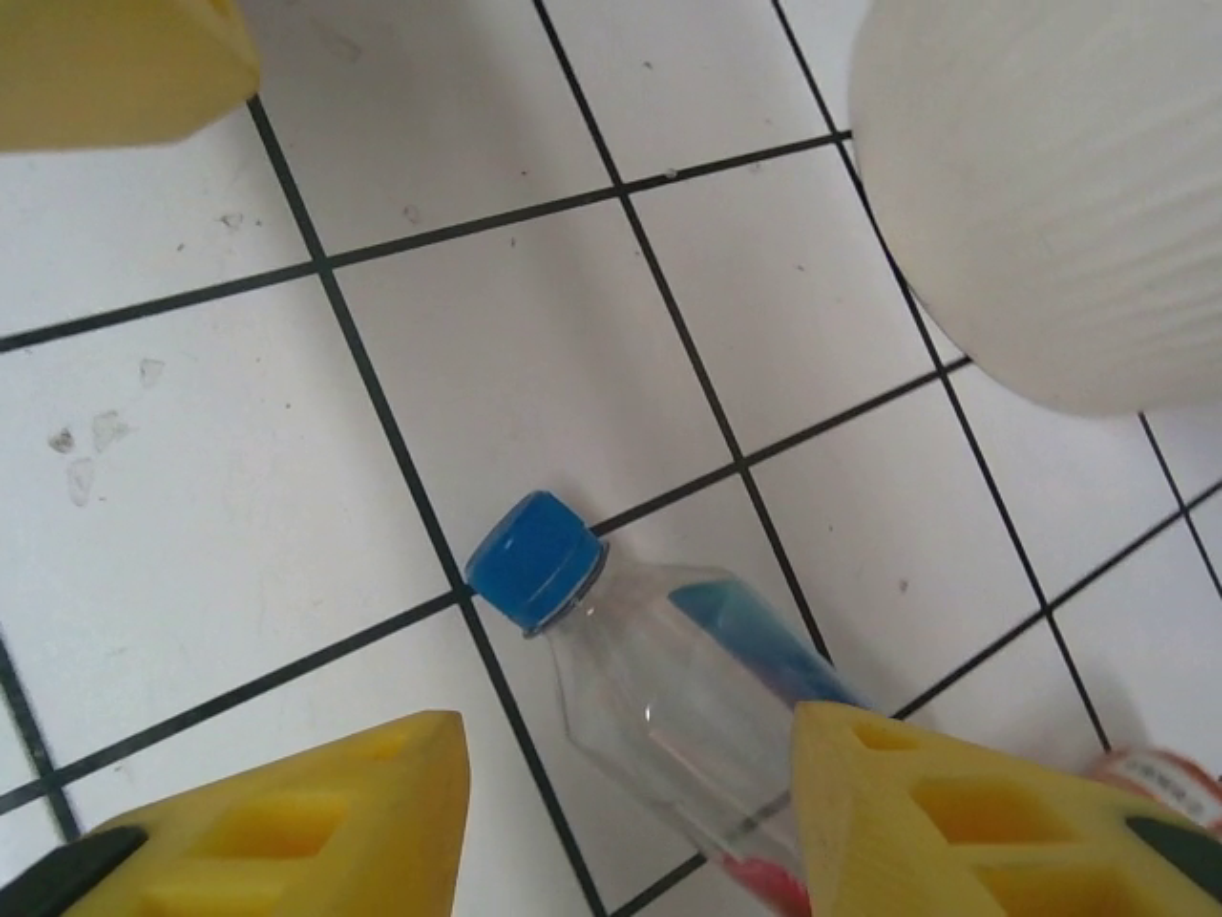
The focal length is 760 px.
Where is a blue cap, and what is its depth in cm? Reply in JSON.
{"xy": [541, 553], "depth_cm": 17.6}
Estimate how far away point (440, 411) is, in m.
0.215
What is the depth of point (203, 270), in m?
0.198
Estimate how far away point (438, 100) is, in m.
0.232
